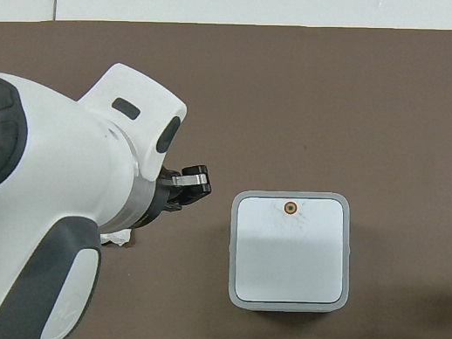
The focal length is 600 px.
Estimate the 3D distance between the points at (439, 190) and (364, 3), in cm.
32.0
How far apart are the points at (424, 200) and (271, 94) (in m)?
0.28
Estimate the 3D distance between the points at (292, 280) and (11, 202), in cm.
45.8
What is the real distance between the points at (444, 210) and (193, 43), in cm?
46.4
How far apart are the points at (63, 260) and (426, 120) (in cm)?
68.0
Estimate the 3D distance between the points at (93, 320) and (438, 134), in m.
0.58
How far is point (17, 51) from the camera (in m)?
0.93
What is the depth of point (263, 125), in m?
0.91
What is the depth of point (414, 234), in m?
0.89
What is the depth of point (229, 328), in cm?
86.2
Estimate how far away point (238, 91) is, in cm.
92.3
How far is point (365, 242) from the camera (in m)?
0.89
